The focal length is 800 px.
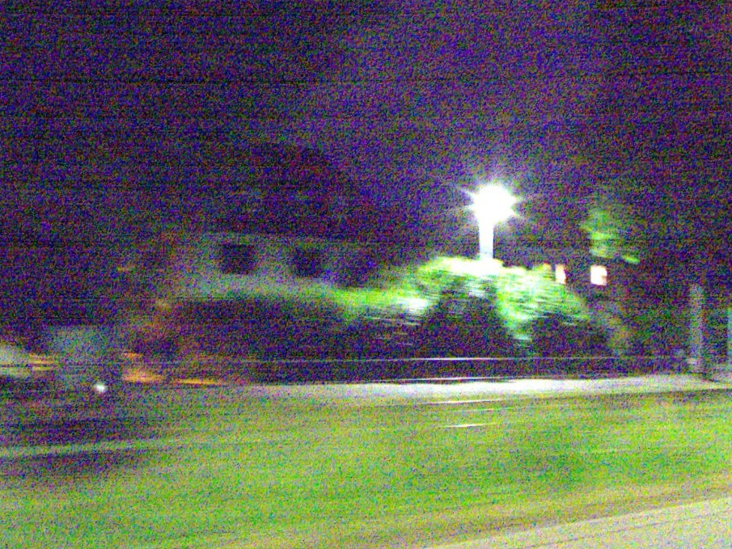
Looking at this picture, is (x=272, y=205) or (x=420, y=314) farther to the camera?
(x=272, y=205)

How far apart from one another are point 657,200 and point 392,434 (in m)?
19.2

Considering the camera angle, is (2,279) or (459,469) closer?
(459,469)

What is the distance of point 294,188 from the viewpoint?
38.1 metres

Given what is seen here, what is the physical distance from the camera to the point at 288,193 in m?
37.9

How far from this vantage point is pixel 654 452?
804 cm

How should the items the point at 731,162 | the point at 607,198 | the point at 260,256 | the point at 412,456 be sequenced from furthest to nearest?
the point at 260,256 > the point at 731,162 > the point at 607,198 > the point at 412,456

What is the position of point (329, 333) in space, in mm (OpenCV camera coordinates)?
(-1218, 1828, 25671)

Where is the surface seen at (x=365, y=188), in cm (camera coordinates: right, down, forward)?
(-21, -433, 4273)

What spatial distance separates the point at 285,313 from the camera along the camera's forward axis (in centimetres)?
2433

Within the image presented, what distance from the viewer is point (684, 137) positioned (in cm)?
2535

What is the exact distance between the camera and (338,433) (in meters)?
6.97

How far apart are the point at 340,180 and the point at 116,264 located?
92.2 feet

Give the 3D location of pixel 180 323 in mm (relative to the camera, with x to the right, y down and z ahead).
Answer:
(-6417, 1612, 26918)

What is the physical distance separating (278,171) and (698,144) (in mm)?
19429

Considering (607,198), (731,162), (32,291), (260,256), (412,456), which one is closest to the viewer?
(412,456)

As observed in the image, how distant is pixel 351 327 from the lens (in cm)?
2602

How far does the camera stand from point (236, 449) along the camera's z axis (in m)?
6.16

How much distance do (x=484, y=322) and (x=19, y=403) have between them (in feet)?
64.0

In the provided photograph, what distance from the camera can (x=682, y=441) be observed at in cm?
839

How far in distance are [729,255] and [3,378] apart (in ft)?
185

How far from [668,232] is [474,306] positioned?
666cm

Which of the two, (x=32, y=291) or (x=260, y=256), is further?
(x=260, y=256)
